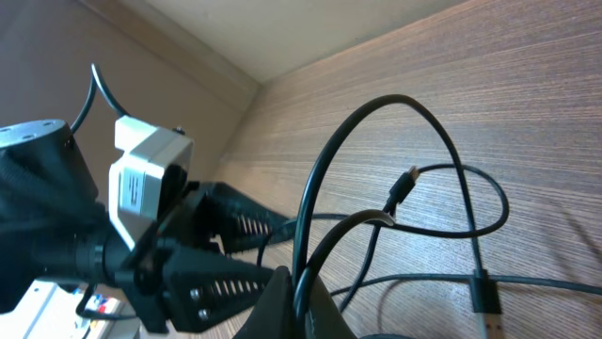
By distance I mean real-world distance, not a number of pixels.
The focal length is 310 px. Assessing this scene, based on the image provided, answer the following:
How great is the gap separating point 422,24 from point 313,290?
452mm

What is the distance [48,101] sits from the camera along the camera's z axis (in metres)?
0.783

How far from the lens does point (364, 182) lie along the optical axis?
36.8 centimetres

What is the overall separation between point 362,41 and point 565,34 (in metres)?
0.357

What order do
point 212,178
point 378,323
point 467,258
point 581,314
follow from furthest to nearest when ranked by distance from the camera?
1. point 212,178
2. point 378,323
3. point 467,258
4. point 581,314

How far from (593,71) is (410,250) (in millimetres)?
193

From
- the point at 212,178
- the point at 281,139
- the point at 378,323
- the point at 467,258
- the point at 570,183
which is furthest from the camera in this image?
the point at 212,178

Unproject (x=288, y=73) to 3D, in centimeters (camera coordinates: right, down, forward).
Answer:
(-2.6, -25.4, 81.7)

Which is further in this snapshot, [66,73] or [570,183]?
[66,73]

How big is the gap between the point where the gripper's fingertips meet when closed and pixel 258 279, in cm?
10.2

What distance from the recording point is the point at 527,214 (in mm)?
213

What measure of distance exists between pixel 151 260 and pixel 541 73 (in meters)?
0.331

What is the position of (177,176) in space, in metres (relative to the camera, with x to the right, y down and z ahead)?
(-0.075, 0.005, 0.191)

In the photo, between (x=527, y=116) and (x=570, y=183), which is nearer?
(x=570, y=183)

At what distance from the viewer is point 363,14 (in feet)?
1.655

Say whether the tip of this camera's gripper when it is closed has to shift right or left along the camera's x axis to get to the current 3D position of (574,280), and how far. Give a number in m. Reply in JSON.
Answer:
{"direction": "right", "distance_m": 0.163}

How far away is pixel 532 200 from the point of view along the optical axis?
214 mm

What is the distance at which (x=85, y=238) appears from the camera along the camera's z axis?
0.215 metres

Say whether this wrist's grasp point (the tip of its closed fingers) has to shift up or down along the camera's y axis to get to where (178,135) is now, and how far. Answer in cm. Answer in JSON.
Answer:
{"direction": "up", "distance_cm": 5.6}

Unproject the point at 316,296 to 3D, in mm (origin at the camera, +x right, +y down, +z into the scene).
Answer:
(4, 30, 72)

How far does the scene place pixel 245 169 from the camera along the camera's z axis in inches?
28.90

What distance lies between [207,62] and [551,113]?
889 mm

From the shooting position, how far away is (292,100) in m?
0.702

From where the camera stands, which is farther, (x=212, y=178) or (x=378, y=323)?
(x=212, y=178)

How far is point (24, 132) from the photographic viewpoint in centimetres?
19.8

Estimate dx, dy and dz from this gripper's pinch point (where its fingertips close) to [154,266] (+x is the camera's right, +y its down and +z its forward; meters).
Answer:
(-0.089, 0.026, 0.094)

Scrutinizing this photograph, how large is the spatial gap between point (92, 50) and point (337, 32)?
673mm
